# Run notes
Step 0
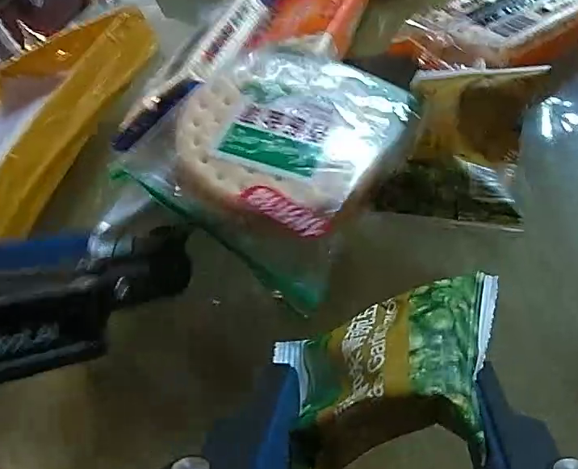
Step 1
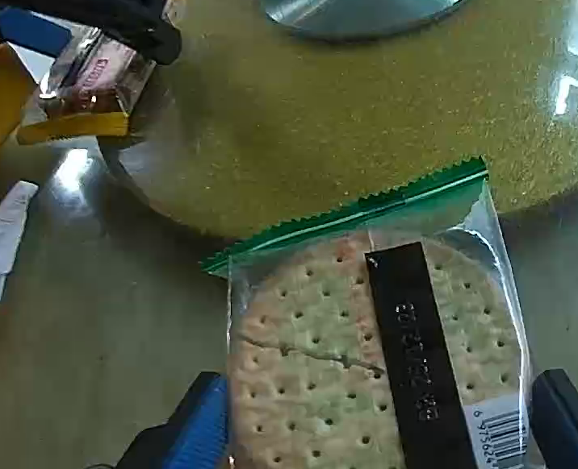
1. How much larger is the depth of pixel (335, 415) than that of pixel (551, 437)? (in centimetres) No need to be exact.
2 cm.
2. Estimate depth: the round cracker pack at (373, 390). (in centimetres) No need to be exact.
10 cm.
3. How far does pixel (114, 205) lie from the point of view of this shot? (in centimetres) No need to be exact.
23 cm.
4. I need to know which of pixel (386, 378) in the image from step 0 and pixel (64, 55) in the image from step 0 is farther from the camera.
Pixel (64, 55) in the image from step 0.
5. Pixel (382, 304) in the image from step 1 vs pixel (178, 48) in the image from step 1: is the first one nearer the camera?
Yes.
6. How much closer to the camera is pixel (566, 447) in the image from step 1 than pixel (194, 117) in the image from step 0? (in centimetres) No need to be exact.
9 cm.
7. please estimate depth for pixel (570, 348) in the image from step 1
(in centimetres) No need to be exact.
13 cm.
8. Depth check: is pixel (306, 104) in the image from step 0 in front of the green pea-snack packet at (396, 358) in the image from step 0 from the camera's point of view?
No.
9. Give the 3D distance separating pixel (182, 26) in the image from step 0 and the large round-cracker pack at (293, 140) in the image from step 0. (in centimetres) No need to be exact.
29 cm.
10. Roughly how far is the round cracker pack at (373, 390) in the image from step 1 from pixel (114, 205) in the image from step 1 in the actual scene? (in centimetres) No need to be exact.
17 cm.
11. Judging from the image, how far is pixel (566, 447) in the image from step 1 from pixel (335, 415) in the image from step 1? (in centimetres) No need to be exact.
5 cm.
